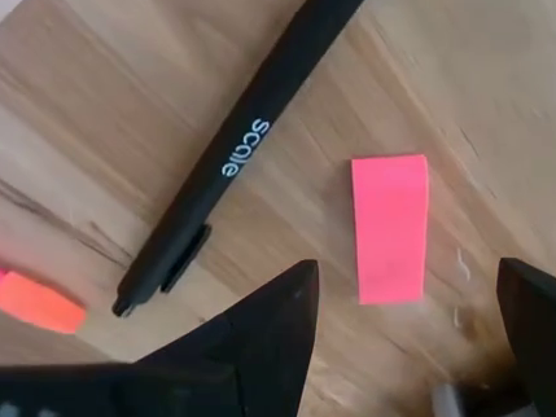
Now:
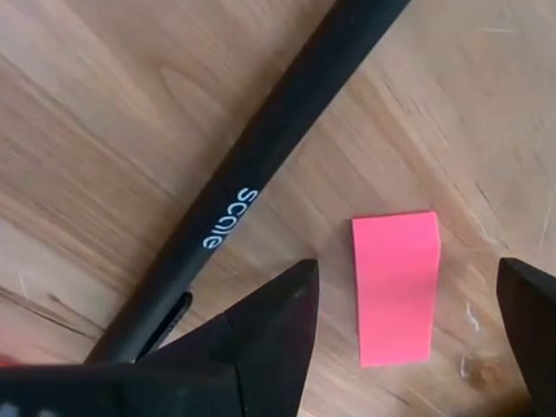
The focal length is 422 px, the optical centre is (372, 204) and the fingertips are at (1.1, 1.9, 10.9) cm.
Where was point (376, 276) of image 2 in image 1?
[372, 217]
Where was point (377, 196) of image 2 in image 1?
[373, 137]
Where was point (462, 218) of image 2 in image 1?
[449, 162]
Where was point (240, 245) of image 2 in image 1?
[253, 180]
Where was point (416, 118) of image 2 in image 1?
[405, 65]
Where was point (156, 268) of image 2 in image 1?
[180, 200]
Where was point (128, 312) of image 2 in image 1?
[154, 242]
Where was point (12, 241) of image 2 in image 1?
[65, 172]
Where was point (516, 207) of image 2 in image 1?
[498, 154]
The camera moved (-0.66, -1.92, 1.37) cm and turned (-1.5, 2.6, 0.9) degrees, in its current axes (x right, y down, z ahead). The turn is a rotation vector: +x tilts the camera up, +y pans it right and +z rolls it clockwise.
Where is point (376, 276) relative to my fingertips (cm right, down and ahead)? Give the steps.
In image 1: (372, 217)
Lens distortion: small
Without the rotation = (372, 217) rotated by (1.5, -2.6, -0.9) degrees = (353, 206)
Shift in y = 206 − 276 = -70 px
Pixels from centre = 206 − 204 = 2 px
Depth = (focal length × move down − pixels from centre × move ahead) ÷ shift = (422 × (-1.92) − 2 × 1.37) ÷ (-70) = (-810.24 − 2.74) ÷ (-70) = -812.98 ÷ (-70) = 11.6 cm
Right of the camera = (x − centre x) × depth ÷ focal length = (376 − 372) × 11.6 ÷ 422 = 0.1 cm
Down from the camera = (y − centre y) × depth ÷ focal length = (276 − 204) × 11.6 ÷ 422 = 2.0 cm
Offset = (right, down, depth) − fingertips = (0.1, 2.0, 11.6) − (1.1, 1.9, 10.9) = (-1.0, 0.1, 0.7) cm
Between the fingers? maybe
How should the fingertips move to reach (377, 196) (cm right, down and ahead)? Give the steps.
In image 1: (373, 137)
Lens distortion: small
Without the rotation = (373, 137) rotated by (1.5, -2.6, -0.9) degrees = (353, 126)
Shift in y = 126 − 196 = -70 px
Pixels from centre = 126 − 204 = -78 px
Depth = (focal length × move down − pixels from centre × move ahead) ÷ shift = (422 × (-1.92) − (-78) × 1.37) ÷ (-70) = (-810.24 − (-106.86)) ÷ (-70) = -703.38 ÷ (-70) = 10.0 cm
Right of the camera = (x − centre x) × depth ÷ focal length = (377 − 372) × 10.0 ÷ 422 = 0.1 cm
Down from the camera = (y − centre y) × depth ÷ focal length = (196 − 204) × 10.0 ÷ 422 = -0.2 cm
Offset = (right, down, depth) − fingertips = (0.1, -0.2, 10.0) − (1.1, 1.9, 10.9) = (-1.0, -2.1, -0.9) cm
Between the fingers? no
